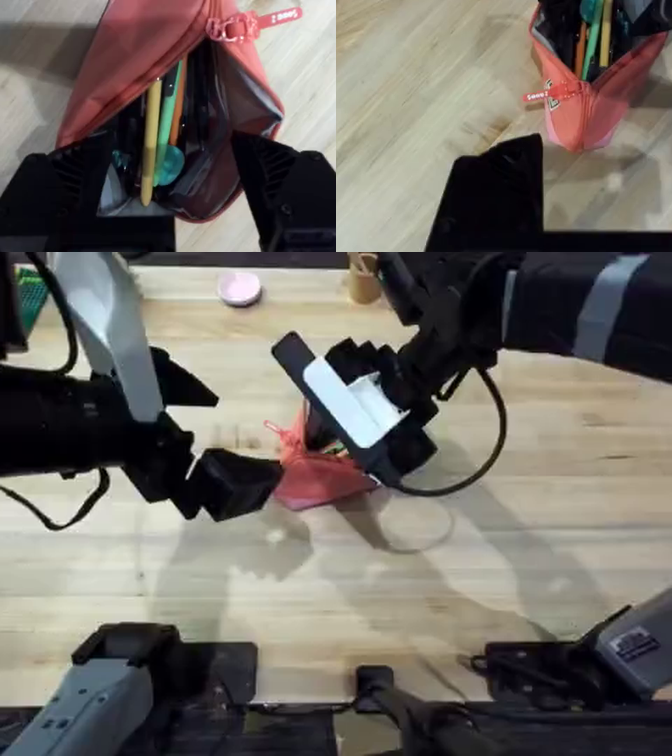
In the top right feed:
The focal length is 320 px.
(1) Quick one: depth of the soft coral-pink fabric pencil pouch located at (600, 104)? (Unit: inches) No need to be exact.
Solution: 13 inches
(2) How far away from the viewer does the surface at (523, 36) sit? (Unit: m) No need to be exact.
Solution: 0.42 metres
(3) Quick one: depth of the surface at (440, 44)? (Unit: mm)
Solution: 428 millimetres
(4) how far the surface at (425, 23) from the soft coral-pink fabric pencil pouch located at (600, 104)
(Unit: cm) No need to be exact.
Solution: 26 centimetres
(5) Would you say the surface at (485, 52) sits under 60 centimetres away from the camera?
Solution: yep
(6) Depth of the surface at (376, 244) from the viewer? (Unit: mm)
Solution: 397 millimetres
